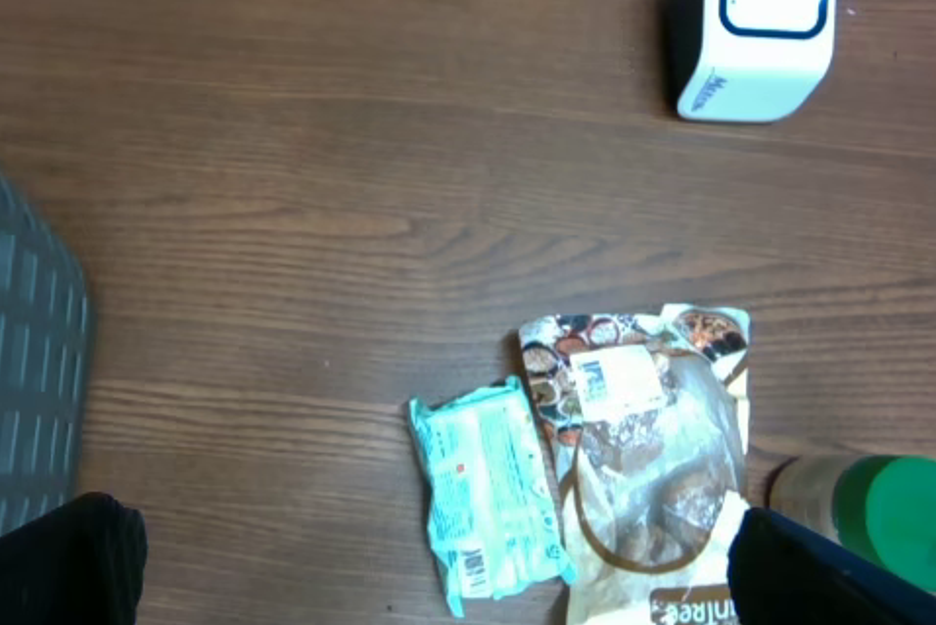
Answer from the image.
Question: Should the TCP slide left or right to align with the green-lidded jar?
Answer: right

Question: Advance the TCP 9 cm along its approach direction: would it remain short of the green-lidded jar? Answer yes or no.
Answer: yes

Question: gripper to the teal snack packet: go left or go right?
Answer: right

